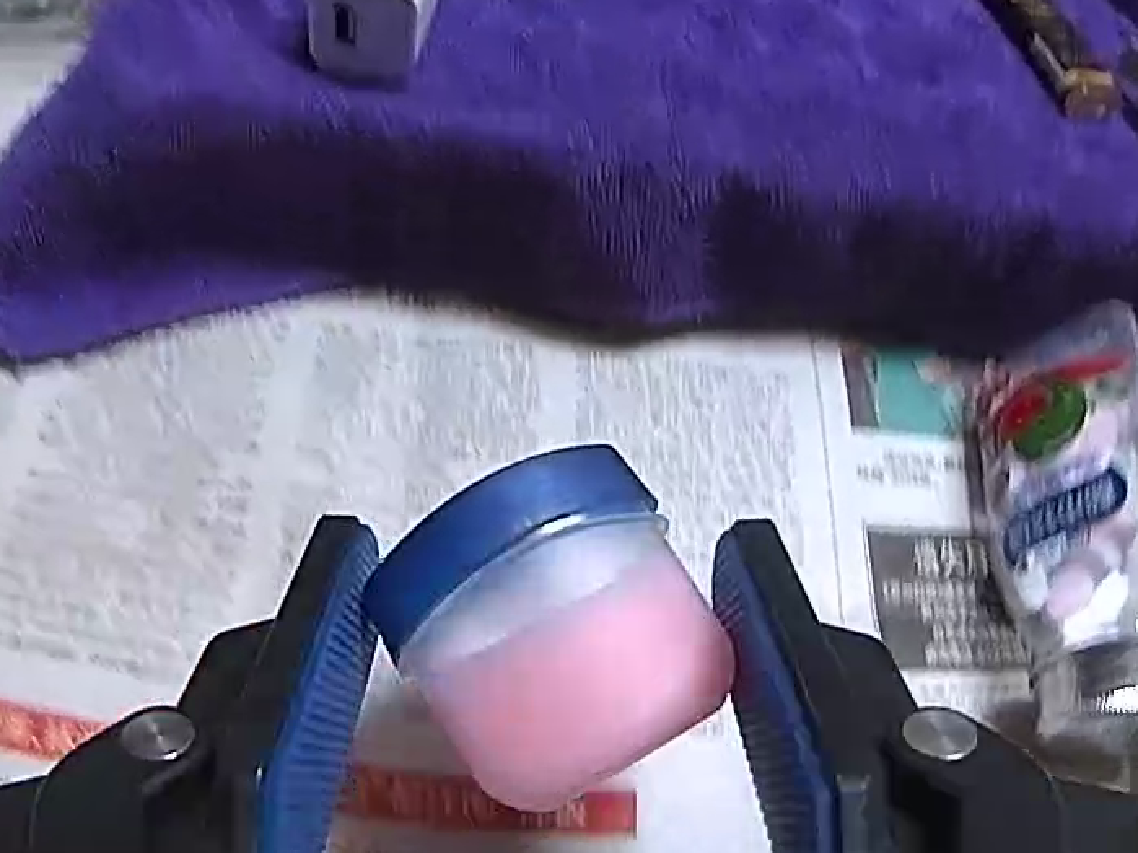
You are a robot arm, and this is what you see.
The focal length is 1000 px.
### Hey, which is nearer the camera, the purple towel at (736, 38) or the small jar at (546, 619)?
The small jar

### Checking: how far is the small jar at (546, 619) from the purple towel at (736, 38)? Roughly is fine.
8 inches

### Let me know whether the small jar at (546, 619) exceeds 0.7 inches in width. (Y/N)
Y

